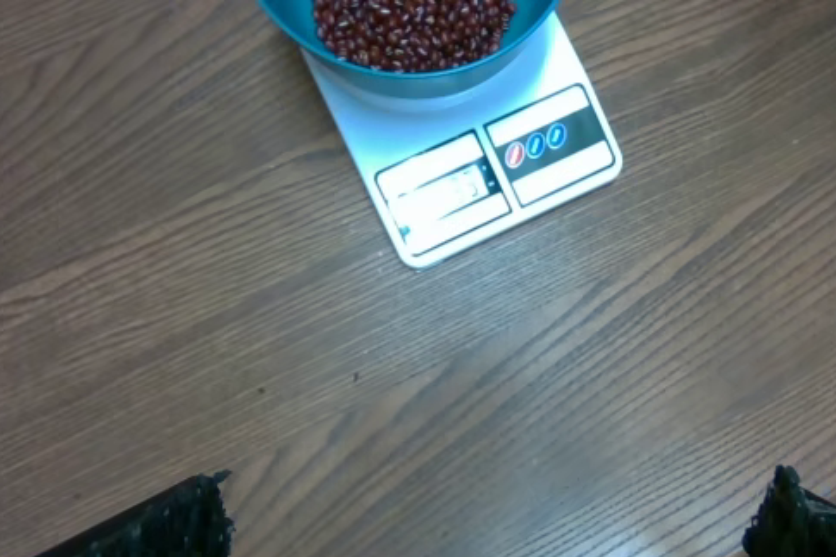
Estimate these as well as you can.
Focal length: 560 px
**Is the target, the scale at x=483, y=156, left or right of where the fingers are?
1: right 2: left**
2

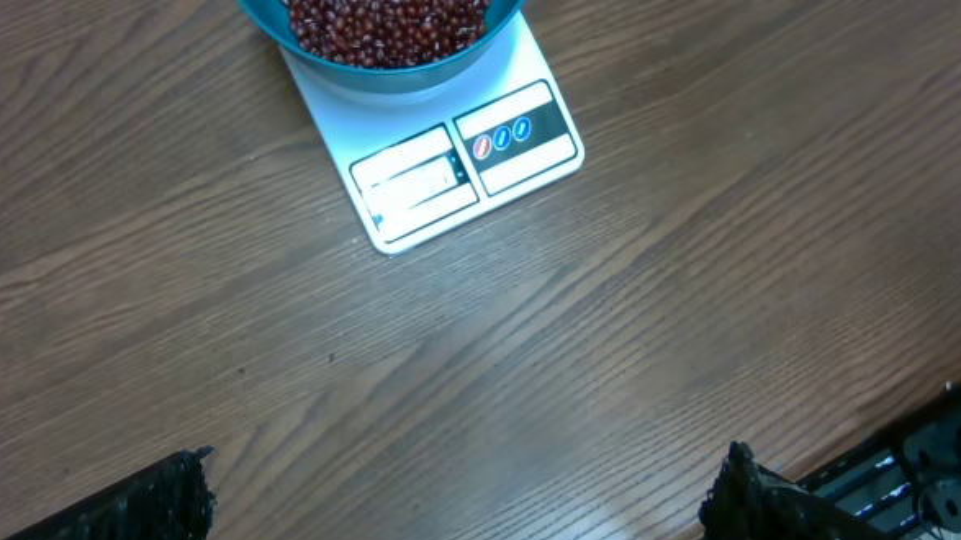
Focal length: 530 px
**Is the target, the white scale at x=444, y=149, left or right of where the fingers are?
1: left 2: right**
1

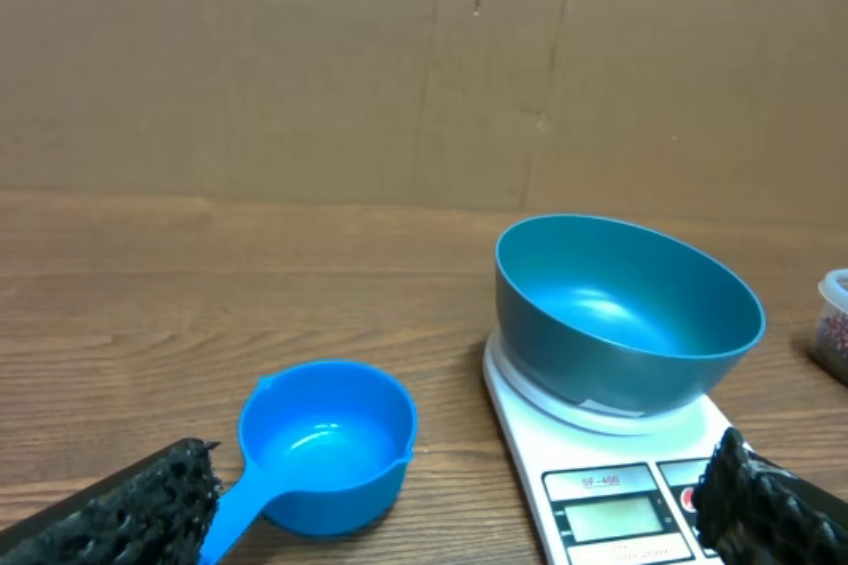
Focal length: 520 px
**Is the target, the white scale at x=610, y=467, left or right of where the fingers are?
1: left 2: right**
2

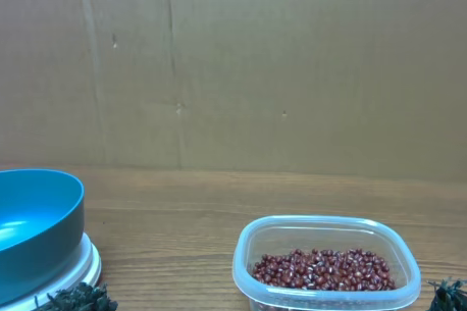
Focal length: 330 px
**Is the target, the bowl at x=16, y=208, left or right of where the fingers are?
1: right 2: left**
2

